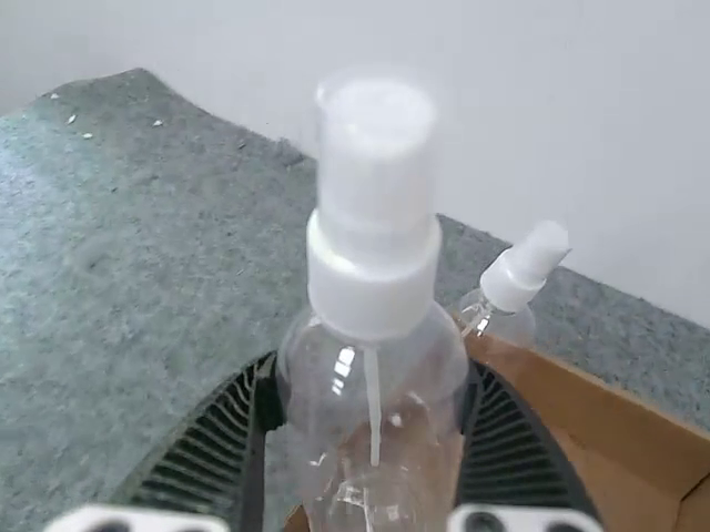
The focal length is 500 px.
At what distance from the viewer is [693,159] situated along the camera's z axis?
0.301 m

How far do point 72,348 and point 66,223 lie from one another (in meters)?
0.131

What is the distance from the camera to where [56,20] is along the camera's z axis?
630 millimetres

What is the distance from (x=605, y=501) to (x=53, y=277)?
381 mm

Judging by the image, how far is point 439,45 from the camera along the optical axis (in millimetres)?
353

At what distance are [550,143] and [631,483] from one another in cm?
21.7

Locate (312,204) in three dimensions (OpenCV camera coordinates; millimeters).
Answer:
(-47, -55, 436)

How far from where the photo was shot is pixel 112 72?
61.9cm

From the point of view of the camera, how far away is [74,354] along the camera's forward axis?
12.41 inches

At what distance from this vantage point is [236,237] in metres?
0.400

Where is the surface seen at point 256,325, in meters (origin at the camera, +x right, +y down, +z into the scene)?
(-0.074, 0.040, 0.340)

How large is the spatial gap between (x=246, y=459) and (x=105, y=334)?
10.97 inches

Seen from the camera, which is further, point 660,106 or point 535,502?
point 660,106

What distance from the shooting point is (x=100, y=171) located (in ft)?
1.485

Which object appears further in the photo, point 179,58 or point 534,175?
point 179,58

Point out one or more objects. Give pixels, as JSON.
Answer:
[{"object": "held bottle", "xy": [377, 333]}]

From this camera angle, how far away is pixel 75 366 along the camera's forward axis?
30.9 cm

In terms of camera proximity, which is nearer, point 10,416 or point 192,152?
point 10,416
